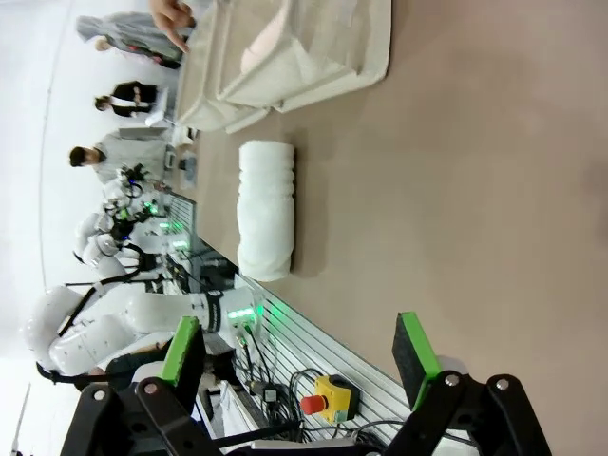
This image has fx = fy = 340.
- Work out how far the white towel at pixel 267,210 is from the camera's viewpoint.
- 48.8 cm
- Work out how far pixel 445,311 is from the camera's viewpoint.
- 28.9 cm
- Work out how far the red button at pixel 311,405 is from the camera's viewpoint.
- 59.4 cm
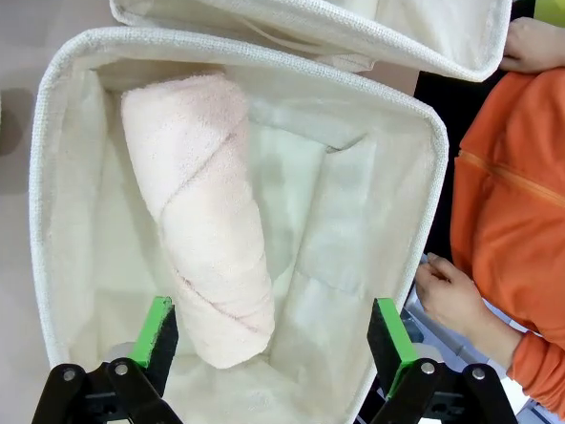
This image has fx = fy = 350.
- Work out how far the pink towel at pixel 198,224 is from the camera's viewpoint.
- 19.5 cm
- Work out how far pixel 42,224 is from the camera's viewpoint.
- 12.5 cm
- Work out how far pixel 319,382 is from the camera's viewpoint.
- 28.1 cm
